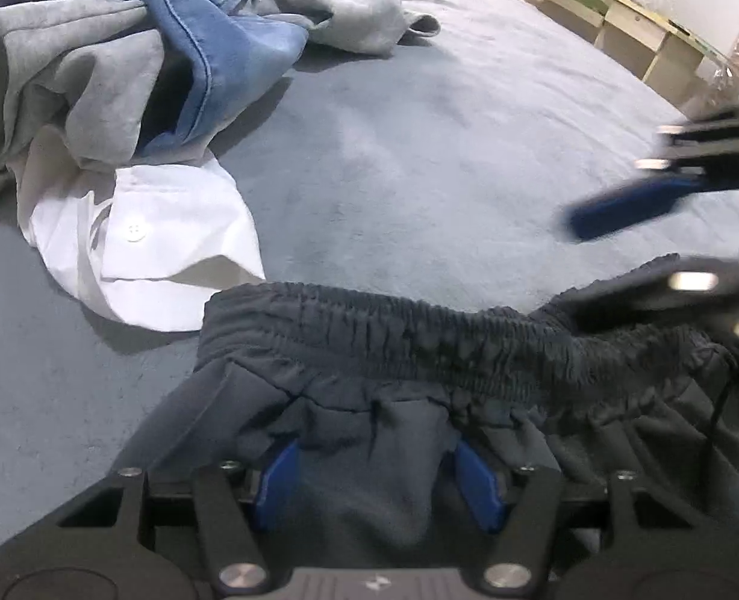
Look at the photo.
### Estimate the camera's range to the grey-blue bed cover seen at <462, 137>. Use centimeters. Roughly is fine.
33 centimeters.

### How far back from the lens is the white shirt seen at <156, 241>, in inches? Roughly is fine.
About 8 inches from the camera.

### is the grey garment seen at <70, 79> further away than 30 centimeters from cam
No.

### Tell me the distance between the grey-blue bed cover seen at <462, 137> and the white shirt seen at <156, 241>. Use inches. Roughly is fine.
10 inches

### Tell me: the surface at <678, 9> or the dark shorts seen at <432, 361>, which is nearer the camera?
The dark shorts seen at <432, 361>, it seems.

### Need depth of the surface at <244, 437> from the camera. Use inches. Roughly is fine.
Looks like 5 inches.

